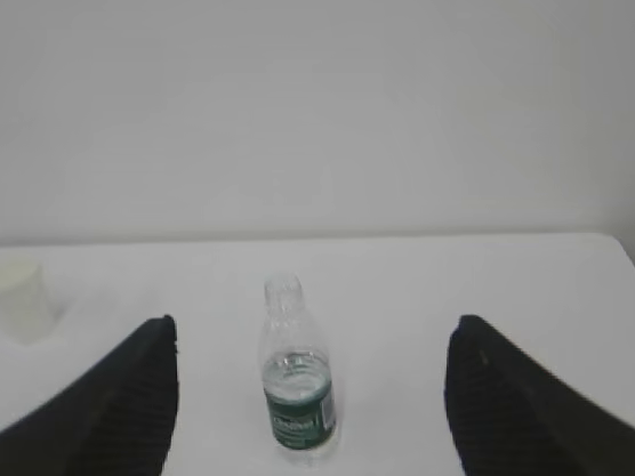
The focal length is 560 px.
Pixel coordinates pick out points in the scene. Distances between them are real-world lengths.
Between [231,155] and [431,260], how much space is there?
0.874 ft

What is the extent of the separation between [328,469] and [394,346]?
0.480 feet

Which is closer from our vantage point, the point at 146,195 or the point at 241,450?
the point at 241,450

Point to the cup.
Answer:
(15,300)

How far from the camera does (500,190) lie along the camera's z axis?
67.5 centimetres

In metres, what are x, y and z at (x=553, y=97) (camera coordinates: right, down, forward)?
(0.252, -0.150, 0.600)

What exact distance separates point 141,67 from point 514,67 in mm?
387

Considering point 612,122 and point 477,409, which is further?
point 612,122

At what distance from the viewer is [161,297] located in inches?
25.37

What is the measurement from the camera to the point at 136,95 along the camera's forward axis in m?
0.597

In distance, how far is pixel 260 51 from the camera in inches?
22.21

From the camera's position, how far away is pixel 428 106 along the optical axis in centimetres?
60.6

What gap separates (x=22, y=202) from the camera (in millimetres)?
689

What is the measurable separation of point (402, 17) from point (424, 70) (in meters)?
0.061

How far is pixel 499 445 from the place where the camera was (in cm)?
9.7

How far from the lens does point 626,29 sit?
55.3 cm

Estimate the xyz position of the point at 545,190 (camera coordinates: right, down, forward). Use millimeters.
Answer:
(272, -58, 673)

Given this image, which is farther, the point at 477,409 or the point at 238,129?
the point at 238,129
